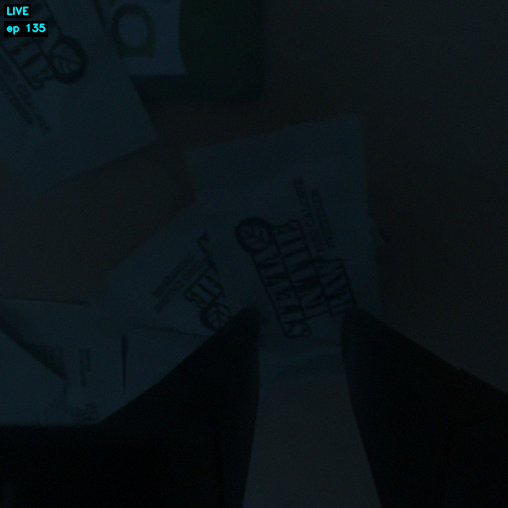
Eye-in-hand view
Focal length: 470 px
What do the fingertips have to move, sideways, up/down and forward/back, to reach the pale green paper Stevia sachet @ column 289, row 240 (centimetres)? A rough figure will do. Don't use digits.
Left zero centimetres; up two centimetres; forward zero centimetres.
